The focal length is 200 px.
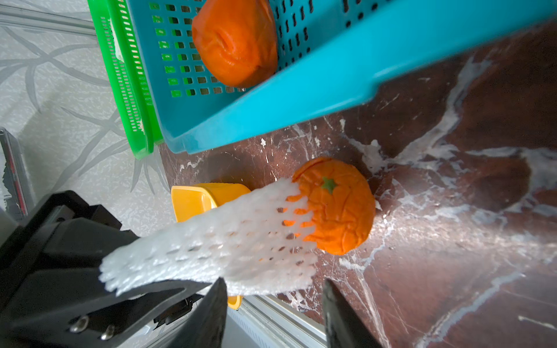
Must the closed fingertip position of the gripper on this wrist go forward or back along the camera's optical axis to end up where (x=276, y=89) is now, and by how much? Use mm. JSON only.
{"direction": "back", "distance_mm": 29}

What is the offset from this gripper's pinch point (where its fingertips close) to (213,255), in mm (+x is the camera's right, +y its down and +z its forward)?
(-29, -13, 2)

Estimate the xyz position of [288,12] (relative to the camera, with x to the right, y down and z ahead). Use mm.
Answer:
(15, -133, 171)

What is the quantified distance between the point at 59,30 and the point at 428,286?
102.0cm

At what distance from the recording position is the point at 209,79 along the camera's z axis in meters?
0.20

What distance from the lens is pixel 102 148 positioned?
64.8 cm

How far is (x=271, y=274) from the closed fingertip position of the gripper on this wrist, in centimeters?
1.4

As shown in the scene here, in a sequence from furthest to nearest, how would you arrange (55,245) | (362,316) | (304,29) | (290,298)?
(290,298) → (362,316) → (304,29) → (55,245)

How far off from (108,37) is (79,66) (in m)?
0.30

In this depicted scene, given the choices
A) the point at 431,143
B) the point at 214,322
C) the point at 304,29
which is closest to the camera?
the point at 214,322

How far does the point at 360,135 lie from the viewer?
15.3 centimetres

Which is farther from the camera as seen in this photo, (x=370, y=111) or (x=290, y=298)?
(x=290, y=298)

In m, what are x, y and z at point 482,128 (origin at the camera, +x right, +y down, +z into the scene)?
(0.112, -0.023, 0.104)

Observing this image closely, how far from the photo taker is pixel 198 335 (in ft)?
0.21

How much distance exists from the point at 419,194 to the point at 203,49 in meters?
0.19

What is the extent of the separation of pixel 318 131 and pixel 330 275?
14.2 centimetres

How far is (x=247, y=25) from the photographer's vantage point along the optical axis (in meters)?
0.15

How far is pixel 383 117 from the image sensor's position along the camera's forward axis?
0.14m

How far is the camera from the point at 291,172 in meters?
0.22

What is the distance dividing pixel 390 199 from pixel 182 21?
24.2cm

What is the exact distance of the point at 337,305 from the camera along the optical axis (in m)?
0.07

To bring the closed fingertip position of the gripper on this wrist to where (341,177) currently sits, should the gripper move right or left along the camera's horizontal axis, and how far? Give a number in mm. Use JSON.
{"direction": "right", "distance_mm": 43}

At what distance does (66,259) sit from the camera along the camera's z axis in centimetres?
10.2

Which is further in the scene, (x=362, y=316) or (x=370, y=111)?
(x=362, y=316)

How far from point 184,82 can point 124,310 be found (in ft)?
0.59

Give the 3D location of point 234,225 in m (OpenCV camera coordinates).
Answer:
(-0.019, 0.024, 0.099)

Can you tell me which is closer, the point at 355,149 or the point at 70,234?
the point at 70,234
